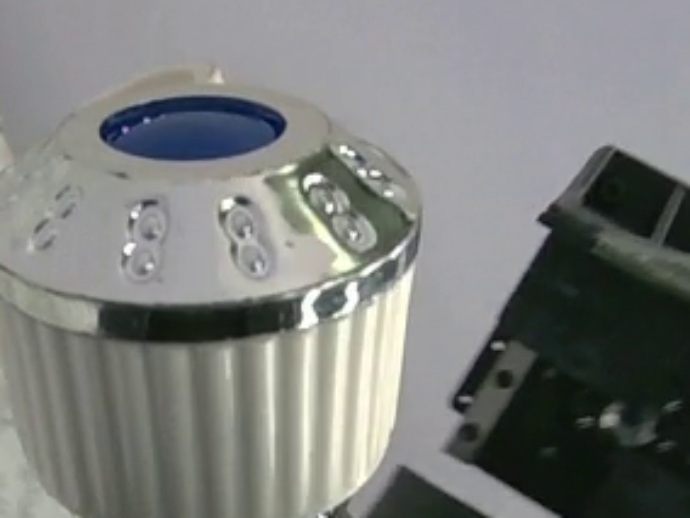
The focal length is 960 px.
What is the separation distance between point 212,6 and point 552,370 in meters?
0.61

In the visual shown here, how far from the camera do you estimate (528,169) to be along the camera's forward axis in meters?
0.82

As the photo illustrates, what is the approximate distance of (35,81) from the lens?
0.83m

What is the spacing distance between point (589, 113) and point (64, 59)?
44.1 centimetres

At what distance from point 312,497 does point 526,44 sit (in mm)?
753

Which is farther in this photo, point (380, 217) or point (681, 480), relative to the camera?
point (681, 480)

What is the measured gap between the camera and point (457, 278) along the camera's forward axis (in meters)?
0.84

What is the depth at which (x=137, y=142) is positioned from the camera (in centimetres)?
8.0

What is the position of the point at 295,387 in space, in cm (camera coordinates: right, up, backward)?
(-0.4, -1.0, -7.4)

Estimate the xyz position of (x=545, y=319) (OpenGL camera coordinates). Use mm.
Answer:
(56, -18, -279)

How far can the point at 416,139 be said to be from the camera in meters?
0.82

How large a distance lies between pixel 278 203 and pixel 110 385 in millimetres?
19

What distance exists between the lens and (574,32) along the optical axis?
79.7 cm

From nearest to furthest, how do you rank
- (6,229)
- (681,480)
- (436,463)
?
(6,229) → (681,480) → (436,463)

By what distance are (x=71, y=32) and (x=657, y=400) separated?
2.234ft

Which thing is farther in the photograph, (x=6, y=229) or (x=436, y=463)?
(x=436, y=463)

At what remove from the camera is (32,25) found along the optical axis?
2.706 ft

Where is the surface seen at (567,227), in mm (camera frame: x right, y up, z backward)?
(48, 6, -220)

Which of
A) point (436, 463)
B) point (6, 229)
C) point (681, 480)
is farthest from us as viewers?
point (436, 463)

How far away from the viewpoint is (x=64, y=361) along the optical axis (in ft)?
0.24

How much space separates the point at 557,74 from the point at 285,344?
0.77 meters

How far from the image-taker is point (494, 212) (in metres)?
0.83
